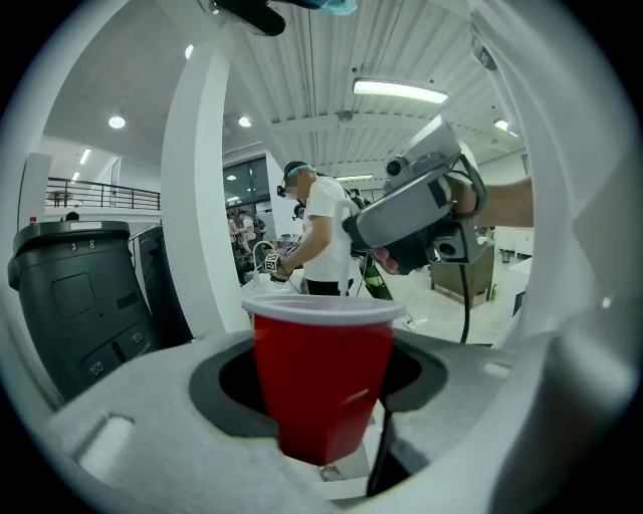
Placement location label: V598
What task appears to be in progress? Grasping or handling a red cup.
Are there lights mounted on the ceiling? Yes, there are.
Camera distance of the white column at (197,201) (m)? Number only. 0.48
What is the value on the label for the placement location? V598
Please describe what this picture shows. A wide-angle view from a gripper shows a red cup with a white rim between its jaws, with a person in a white shirt, a hand-held device and dark bins in a bright industrial room.
